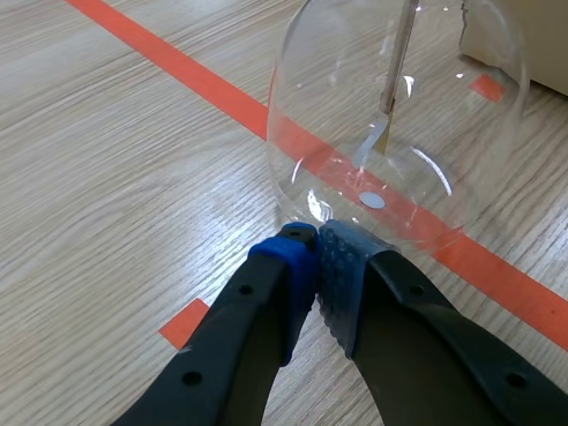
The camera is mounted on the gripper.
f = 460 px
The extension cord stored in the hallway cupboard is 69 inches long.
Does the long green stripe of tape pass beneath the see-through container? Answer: The long stripe that passes beneath the see-through container is orange-red, not green.
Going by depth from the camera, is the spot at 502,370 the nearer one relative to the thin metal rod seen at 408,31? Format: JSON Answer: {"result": true}
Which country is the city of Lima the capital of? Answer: Peru
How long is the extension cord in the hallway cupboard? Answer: The extension cord is 69 inches long.
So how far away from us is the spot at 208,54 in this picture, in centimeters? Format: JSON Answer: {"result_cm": 29.5}
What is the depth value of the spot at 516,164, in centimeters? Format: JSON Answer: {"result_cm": 22.5}
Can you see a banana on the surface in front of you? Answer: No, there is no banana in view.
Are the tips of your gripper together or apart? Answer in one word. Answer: Together
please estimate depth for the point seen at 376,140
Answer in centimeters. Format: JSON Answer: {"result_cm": 14.9}
